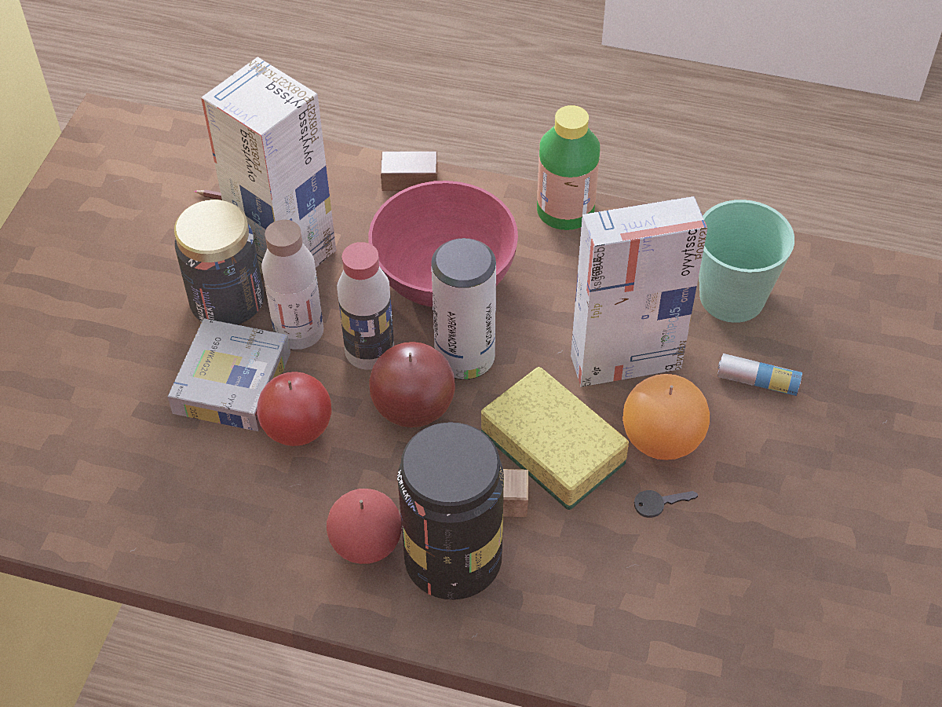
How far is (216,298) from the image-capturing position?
1.261 m

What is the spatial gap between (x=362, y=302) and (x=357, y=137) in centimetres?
145.9

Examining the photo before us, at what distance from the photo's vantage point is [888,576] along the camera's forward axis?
1.145 meters

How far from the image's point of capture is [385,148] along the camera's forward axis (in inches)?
102.12

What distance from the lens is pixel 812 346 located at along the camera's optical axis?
128.5cm

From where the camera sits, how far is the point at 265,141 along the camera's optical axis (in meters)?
1.177

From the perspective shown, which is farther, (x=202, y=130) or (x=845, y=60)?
(x=845, y=60)

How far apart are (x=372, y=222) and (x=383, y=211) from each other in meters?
0.020

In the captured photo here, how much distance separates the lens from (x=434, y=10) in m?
2.823

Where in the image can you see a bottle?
(567, 170)

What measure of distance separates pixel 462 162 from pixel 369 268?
1.422 metres

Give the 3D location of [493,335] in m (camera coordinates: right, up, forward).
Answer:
(0.019, 0.016, 1.237)

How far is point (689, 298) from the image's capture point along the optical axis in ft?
3.906

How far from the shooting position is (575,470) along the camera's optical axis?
116.8 centimetres

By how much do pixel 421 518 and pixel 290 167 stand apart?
35.3 centimetres

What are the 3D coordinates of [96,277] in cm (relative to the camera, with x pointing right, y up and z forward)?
(-34.9, 7.1, 133.8)

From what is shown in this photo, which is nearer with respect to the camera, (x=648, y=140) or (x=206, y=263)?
(x=206, y=263)

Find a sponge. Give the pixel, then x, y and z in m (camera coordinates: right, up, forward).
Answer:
(554, 437), at (0.069, -0.070, 1.187)

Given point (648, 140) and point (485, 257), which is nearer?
point (485, 257)
